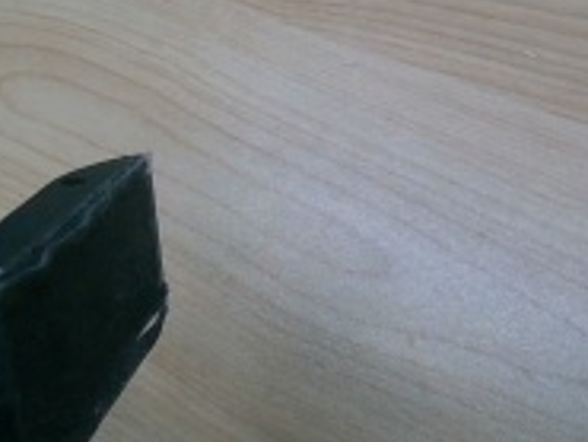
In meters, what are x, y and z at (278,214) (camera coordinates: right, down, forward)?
(-0.003, -0.001, 0.137)

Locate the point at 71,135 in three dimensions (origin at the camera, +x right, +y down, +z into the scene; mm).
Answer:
(-47, -19, 157)

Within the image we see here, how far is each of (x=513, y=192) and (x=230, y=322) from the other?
0.190 feet

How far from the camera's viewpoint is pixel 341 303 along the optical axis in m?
0.124

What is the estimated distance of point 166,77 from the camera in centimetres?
16.1

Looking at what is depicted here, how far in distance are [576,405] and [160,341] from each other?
71 millimetres

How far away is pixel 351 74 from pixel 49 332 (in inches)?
3.85

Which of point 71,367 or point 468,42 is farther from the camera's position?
point 468,42

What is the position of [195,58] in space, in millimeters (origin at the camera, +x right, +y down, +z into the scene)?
(-22, -38, 163)

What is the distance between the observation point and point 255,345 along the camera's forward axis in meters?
0.124

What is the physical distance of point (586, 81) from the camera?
140mm

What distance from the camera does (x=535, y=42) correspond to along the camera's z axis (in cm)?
14.8

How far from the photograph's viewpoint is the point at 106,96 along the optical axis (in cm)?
16.1

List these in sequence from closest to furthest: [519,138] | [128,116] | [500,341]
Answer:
[500,341], [519,138], [128,116]

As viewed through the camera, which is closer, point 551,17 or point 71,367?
point 71,367

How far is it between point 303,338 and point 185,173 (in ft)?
0.147

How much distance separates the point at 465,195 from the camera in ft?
0.431

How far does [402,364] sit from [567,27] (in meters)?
0.088

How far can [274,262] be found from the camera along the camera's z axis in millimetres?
131

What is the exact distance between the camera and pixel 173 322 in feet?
0.423

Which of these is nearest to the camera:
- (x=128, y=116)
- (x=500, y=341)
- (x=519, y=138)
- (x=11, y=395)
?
(x=11, y=395)

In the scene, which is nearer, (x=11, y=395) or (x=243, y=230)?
(x=11, y=395)

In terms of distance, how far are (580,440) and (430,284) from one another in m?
0.035
